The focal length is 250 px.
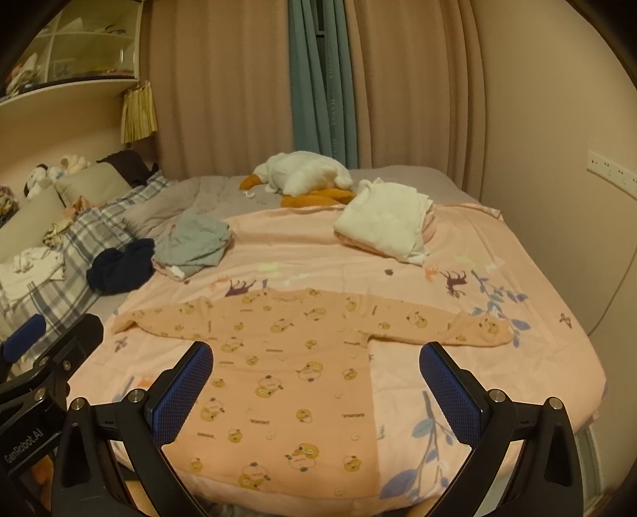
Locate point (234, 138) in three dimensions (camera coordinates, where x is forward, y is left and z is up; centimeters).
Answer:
(134.3, 52.7, 86.7)

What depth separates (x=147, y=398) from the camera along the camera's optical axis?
6.0 centimetres

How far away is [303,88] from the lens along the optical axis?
3.732ft

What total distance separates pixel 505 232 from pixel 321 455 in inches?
36.24

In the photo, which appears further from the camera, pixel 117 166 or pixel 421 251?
pixel 117 166

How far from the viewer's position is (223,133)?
1321 millimetres

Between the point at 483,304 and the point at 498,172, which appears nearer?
the point at 483,304

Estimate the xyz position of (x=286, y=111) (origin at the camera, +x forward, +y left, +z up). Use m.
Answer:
(1.240, 0.182, 0.973)

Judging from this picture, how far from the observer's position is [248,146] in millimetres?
1364

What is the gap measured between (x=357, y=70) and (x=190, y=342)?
59.86 inches

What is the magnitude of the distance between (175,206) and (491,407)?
1279 millimetres

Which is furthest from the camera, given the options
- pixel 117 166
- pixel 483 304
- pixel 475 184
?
pixel 475 184

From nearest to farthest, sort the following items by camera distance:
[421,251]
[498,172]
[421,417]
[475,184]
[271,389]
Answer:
[421,417] → [271,389] → [421,251] → [498,172] → [475,184]

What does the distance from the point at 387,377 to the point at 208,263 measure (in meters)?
0.63

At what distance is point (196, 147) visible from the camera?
1.35 m

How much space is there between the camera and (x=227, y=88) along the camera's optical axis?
3.760ft

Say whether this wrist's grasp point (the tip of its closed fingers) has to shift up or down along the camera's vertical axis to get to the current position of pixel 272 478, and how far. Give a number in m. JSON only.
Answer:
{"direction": "down", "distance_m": 0.257}

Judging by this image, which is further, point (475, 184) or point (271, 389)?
point (475, 184)

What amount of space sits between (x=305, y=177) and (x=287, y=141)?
1.986 ft

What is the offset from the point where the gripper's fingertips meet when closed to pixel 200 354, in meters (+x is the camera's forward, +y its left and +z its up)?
(-0.038, 0.050, 0.003)

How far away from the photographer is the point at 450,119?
116.7 centimetres

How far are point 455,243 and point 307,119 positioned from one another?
1.10m

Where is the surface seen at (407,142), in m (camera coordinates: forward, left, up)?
(1.290, -0.562, 0.805)

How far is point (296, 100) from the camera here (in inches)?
47.30

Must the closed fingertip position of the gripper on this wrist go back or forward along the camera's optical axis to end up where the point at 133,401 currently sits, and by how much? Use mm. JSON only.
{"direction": "back", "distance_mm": 72}

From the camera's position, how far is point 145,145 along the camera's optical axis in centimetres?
127.0

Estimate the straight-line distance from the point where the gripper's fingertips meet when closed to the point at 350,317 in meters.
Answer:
0.41
